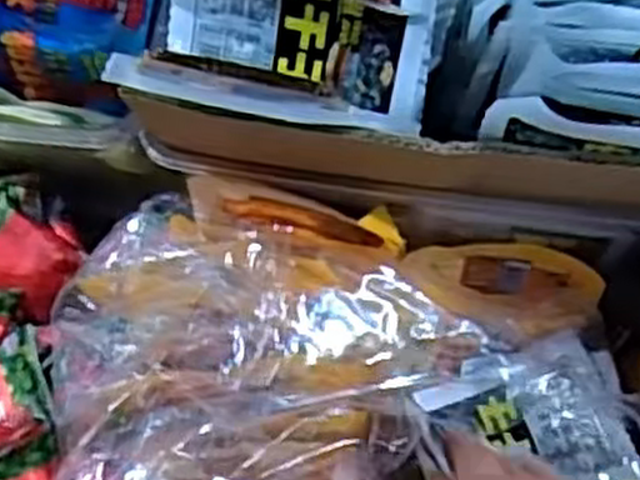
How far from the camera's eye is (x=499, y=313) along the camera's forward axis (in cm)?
57.0

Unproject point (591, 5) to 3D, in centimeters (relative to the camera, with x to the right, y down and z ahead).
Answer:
(11.2, -9.6, 41.2)

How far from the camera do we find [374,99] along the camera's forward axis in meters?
0.440

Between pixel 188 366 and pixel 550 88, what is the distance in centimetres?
20.9

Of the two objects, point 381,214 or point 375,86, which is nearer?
point 375,86

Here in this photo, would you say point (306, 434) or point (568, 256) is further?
point (568, 256)

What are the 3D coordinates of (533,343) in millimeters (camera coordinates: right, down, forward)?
(124, 60, 576)

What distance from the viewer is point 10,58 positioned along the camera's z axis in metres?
0.548

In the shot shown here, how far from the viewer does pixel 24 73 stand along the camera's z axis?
0.560 m

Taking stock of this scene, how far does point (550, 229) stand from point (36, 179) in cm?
28.9

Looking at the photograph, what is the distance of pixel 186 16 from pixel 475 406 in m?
0.281

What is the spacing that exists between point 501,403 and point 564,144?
20.5 cm

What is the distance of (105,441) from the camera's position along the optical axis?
0.442 meters

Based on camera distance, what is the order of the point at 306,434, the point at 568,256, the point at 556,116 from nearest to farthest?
1. the point at 556,116
2. the point at 306,434
3. the point at 568,256

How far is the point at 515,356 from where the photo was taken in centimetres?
57.7

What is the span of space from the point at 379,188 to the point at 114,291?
14.3cm

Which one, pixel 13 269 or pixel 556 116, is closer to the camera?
pixel 556 116

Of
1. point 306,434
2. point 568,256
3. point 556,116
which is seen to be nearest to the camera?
point 556,116

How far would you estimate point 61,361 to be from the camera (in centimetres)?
48.3

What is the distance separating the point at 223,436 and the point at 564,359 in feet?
0.711

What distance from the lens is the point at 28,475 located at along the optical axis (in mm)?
496

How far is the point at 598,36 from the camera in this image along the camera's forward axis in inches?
15.87

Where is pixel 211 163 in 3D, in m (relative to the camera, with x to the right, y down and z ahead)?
(-0.056, -0.040, 0.511)
